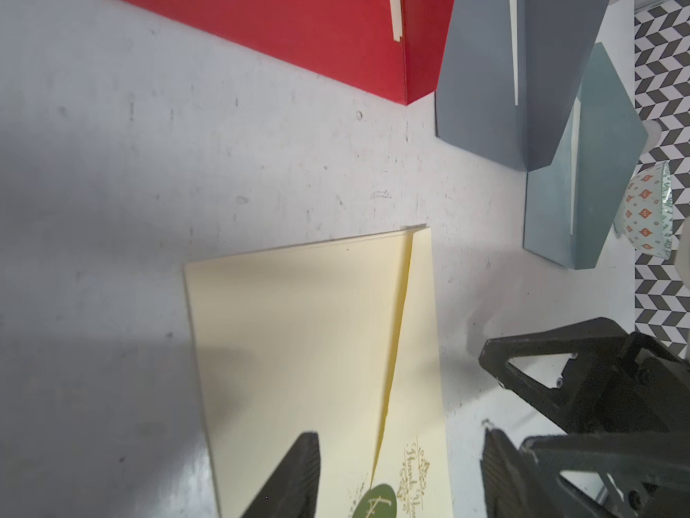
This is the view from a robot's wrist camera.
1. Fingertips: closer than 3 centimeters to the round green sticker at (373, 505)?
No.
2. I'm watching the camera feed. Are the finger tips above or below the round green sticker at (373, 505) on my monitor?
The finger tips appear above the round green sticker at (373, 505) in the camera image.
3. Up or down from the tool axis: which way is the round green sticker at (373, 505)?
The gripper should go down.
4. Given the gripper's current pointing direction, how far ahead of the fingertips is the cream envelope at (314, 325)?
Something like 41 millimeters.
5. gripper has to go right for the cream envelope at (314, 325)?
No.
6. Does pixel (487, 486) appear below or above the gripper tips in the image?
In the image, pixel (487, 486) is below the gripper tips.
